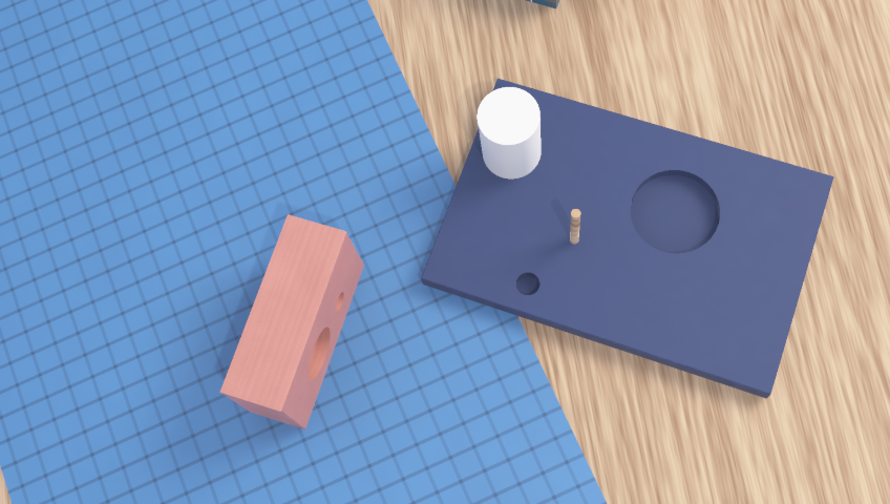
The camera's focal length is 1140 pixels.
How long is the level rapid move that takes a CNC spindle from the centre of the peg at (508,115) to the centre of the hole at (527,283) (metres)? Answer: 0.076
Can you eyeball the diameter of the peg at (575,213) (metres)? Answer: 0.005
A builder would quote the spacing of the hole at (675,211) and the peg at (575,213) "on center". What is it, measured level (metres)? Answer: 0.055
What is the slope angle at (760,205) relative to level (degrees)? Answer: 0
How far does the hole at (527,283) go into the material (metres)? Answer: 0.007
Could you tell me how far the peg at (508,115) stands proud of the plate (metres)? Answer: 0.047
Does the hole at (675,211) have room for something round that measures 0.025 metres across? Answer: Yes.
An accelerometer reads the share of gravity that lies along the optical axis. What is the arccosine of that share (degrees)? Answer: 18
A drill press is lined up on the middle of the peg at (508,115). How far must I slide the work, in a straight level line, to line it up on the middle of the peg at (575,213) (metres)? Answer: 0.061
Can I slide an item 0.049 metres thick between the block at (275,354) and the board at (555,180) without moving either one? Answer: No.
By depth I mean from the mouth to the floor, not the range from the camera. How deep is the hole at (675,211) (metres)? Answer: 0.008
